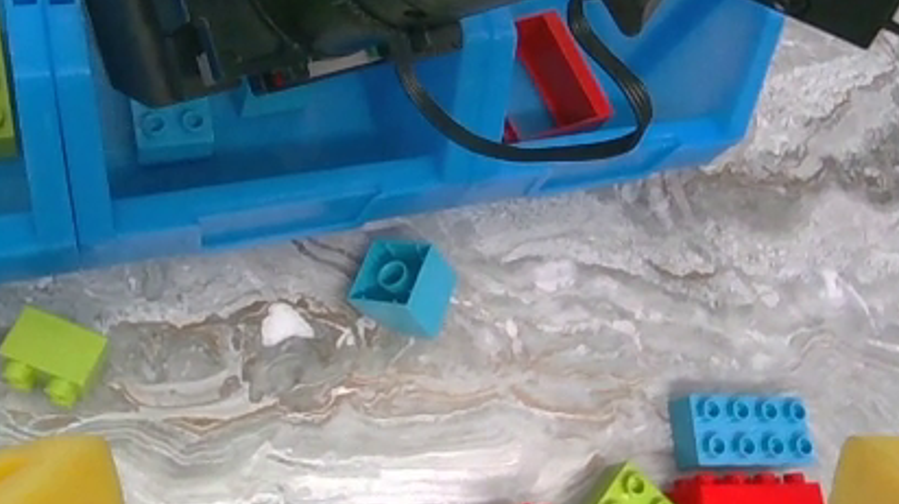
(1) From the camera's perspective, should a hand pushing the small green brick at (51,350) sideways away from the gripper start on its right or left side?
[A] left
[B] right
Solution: [B] right
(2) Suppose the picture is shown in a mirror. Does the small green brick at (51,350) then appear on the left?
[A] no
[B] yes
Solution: [A] no
